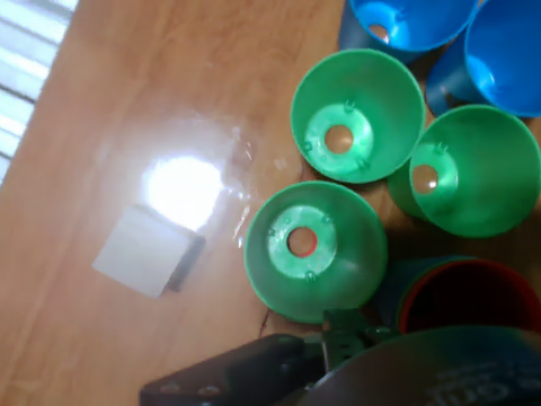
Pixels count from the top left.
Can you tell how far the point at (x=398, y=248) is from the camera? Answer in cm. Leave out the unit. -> 39.2
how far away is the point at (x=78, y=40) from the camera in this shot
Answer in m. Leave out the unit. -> 0.384
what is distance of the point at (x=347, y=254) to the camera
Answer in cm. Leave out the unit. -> 36.5
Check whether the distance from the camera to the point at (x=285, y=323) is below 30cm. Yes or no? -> No.
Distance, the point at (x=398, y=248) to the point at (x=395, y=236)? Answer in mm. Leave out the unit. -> 10
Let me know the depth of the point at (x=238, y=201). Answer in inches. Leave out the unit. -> 15.3
